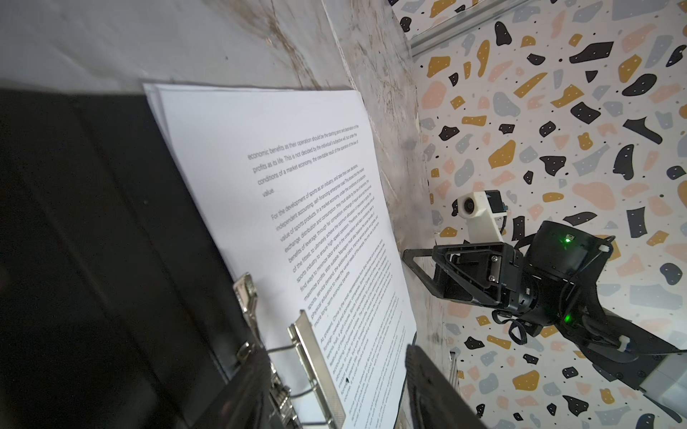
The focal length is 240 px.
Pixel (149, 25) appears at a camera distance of 9 centimetres.
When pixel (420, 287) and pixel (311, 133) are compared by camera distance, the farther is pixel (420, 287).
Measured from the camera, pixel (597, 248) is 29 centimetres away.
